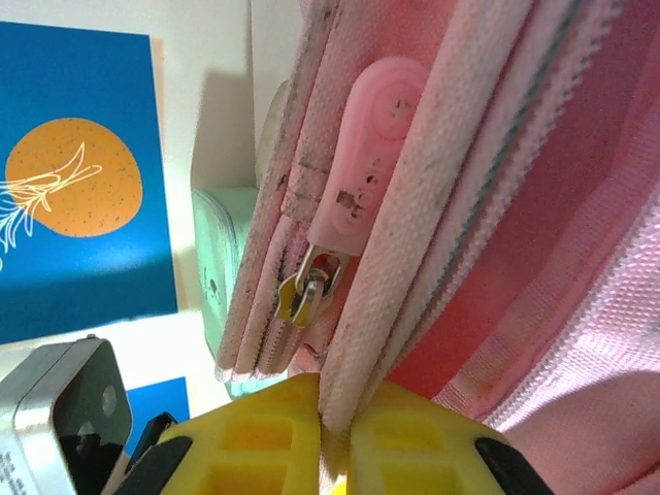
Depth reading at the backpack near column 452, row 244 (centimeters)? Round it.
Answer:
7
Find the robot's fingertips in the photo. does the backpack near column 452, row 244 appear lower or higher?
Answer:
higher
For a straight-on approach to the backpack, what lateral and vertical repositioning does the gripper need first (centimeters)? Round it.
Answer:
right by 2, up by 4
